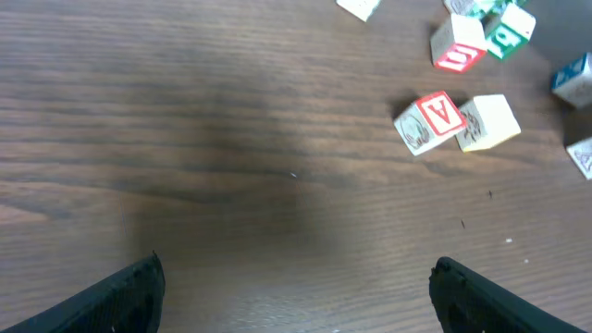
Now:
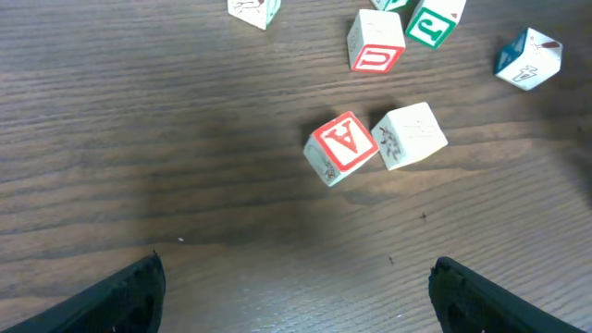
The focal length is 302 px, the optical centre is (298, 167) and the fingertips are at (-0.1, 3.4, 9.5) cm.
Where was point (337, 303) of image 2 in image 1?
[418, 250]
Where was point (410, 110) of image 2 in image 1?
[491, 99]
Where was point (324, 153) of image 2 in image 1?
[422, 119]
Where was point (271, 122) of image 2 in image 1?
[367, 95]
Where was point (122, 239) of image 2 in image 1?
[246, 165]
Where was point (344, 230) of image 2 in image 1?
[425, 192]
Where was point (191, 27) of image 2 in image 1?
[306, 9]
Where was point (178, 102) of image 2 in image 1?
[293, 65]
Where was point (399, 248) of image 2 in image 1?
[469, 215]
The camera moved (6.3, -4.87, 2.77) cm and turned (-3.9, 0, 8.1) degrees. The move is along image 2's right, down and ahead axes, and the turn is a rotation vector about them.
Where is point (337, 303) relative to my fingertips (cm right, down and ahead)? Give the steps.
In image 1: (418, 250)
Lens distortion: small
Corrected for the turn = (418, 250) rotated by (3.9, 0, -8.1) degrees = (425, 211)
Disparity in y = 211 − 303 = -92 px
Pixels from centre = 211 − 167 = 44 px
Depth = (focal length × move down − pixels from centre × move ahead) / disparity = (302 × (-4.87) − 44 × 2.77) / (-92) = (-1470.74 − 121.88) / (-92) = -1592.62 / (-92) = 17.3 cm
Right of the camera = (x − centre x) × depth / focal length = (337 − 298) × 17.3 / 302 = 2.2 cm
Down from the camera = (y − centre y) × depth / focal length = (303 − 167) × 17.3 / 302 = 7.8 cm
Offset = (right, down, depth) − fingertips = (2.2, 7.8, 17.3) − (-0.1, 3.4, 9.5) = (2.3, 4.4, 7.8) cm
Would the fingertips close on that exact spot? no
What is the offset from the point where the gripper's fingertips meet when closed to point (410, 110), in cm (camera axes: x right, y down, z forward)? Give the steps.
In image 1: (491, 99)
Lens distortion: small
Corrected for the turn = (491, 99) rotated by (3.9, 0, -8.1) degrees = (482, 50)
Disparity in x = 482 − 410 = 72 px
Pixels from centre = 482 − 298 = 184 px
Depth = (focal length × move right − pixels from centre × move ahead) / disparity = (302 × 6.3 − 184 × 2.77) / 72 = (1902.6 − 509.68) / 72 = 1392.92 / 72 = 19.3 cm
Right of the camera = (x − centre x) × depth / focal length = (410 − 298) × 19.3 / 302 = 7.2 cm
Down from the camera = (y − centre y) × depth / focal length = (110 − 167) × 19.3 / 302 = -3.6 cm
Offset = (right, down, depth) − fingertips = (7.2, -3.6, 19.3) − (-0.1, 3.4, 9.5) = (7.3, -7.0, 9.8) cm
Would the fingertips close on that exact spot? no
